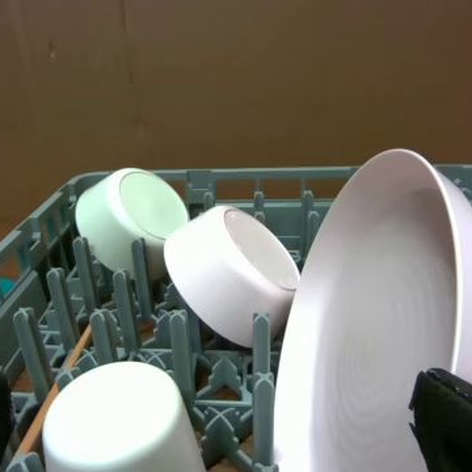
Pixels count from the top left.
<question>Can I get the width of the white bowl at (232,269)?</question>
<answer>101 mm</answer>
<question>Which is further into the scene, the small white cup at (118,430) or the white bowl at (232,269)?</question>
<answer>the white bowl</answer>
